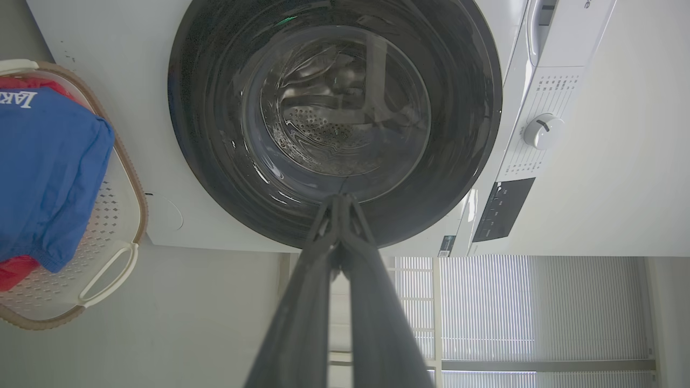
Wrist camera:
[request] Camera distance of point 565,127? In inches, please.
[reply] 17.6 in, roughly.
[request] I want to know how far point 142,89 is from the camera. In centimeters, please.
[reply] The camera is 42.4 cm from point 142,89.
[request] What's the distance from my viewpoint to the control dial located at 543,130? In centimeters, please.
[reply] The camera is 43.2 cm from the control dial located at 543,130.
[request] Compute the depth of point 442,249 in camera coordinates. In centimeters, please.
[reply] 59.4 cm or so.
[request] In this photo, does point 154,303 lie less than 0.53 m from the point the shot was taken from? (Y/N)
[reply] N
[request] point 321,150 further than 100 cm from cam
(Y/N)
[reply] N
